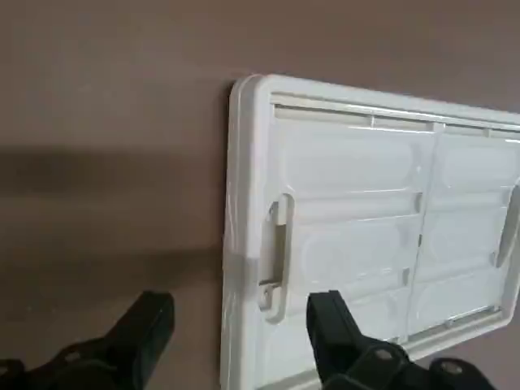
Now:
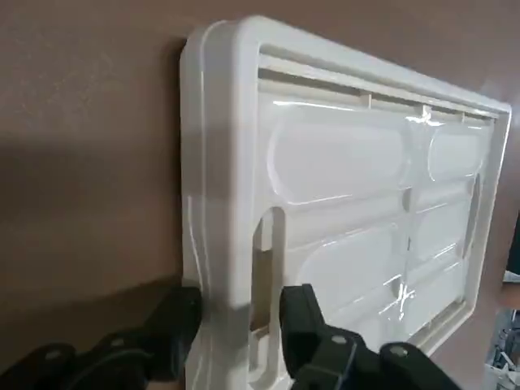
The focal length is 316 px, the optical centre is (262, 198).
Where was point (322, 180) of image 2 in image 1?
[326, 179]
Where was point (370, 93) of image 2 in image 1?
[372, 115]
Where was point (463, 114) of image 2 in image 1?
[489, 129]
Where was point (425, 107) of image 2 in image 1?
[436, 124]
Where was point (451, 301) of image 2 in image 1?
[481, 308]
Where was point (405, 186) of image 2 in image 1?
[414, 190]
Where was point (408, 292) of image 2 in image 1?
[420, 284]
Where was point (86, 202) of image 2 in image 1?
[169, 183]
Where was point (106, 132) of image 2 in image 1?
[183, 142]
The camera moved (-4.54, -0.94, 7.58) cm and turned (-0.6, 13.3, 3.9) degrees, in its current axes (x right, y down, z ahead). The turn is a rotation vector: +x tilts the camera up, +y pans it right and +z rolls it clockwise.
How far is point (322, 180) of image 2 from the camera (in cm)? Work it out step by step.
Match in image 1: (326, 179)
Lens distortion: small
Without the rotation = (326, 179) rotated by (0.6, -13.3, -3.9) degrees = (250, 174)
Shift in x = 250 - 322 = -72 px
Pixels from centre = 250 - 262 = -12 px
Depth = (focal length * move right - pixels from centre * move ahead) / shift = (316 * (-4.54) - (-12) * 7.58) / (-72) = (-1434.64 - (-90.96)) / (-72) = -1343.68 / (-72) = 18.7 cm
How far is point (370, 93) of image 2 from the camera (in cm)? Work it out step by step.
Match in image 1: (372, 115)
Lens distortion: small
Without the rotation = (372, 115) rotated by (0.6, -13.3, -3.9) degrees = (289, 111)
Shift in x = 289 - 370 = -81 px
Pixels from centre = 289 - 262 = 27 px
Depth = (focal length * move right - pixels from centre * move ahead) / shift = (316 * (-4.54) - 27 * 7.58) / (-81) = (-1434.64 - 204.66) / (-81) = -1639.3 / (-81) = 20.2 cm
